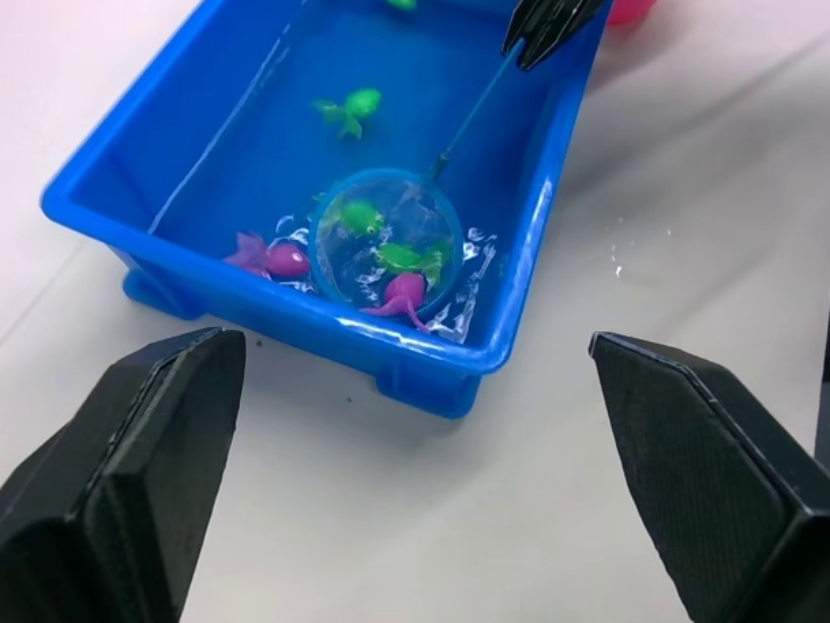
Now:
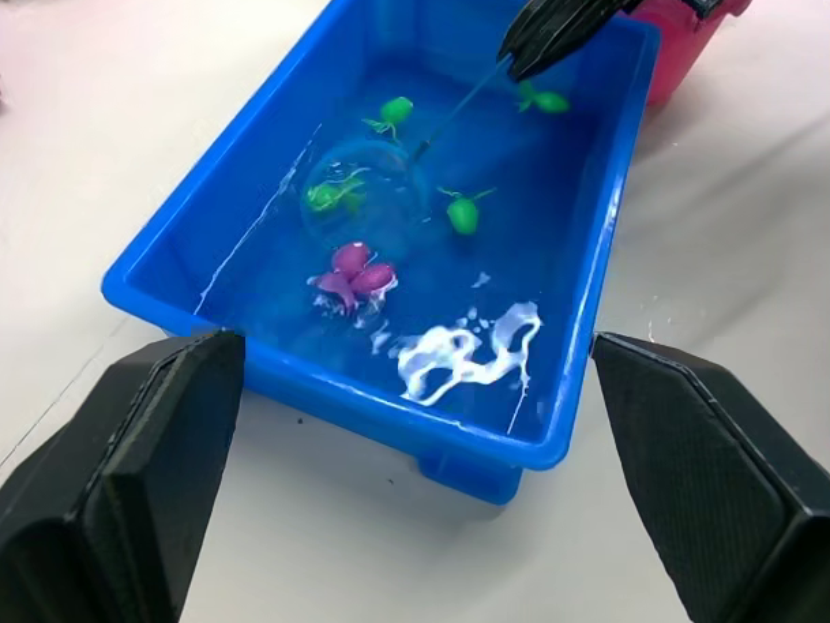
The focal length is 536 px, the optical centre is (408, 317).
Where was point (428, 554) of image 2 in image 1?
[387, 467]
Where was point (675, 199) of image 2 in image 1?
[648, 120]
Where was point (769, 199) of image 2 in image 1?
[745, 120]
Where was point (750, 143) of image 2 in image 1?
[730, 61]
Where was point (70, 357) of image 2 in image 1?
[30, 286]
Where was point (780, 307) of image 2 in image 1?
[747, 229]
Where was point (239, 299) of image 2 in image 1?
[197, 224]
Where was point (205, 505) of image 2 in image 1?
on the gripper
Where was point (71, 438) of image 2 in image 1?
on the gripper
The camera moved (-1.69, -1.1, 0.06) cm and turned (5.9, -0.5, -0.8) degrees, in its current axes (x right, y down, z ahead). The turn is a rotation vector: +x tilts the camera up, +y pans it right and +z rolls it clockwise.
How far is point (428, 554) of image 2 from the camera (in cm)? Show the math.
Match in image 1: (387, 467)
Lens distortion: small
With the camera's turn undone = (387, 467) rotated by (-5.9, 0.5, 0.8) degrees = (388, 528)
Disparity in x = 388 − 428 = -40 px
Pixels from centre = 388 − 408 = -20 px
Depth = (focal length × move right − pixels from centre × move ahead) ÷ disparity = (536 × (-1.69) − (-20) × 0.06) ÷ (-40) = (-905.84 − (-1.2)) ÷ (-40) = -904.64 ÷ (-40) = 22.6 cm
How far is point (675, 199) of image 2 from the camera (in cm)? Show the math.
Match in image 1: (648, 120)
Lens distortion: small
With the camera's turn undone = (648, 120) rotated by (-5.9, 0.5, 0.8) degrees = (648, 183)
Disparity in x = 648 − 675 = -27 px
Pixels from centre = 648 − 408 = 240 px
Depth = (focal length × move right − pixels from centre × move ahead) ÷ disparity = (536 × (-1.69) − 240 × 0.06) ÷ (-27) = (-905.84 − 14.4) ÷ (-27) = -920.24 ÷ (-27) = 34.1 cm
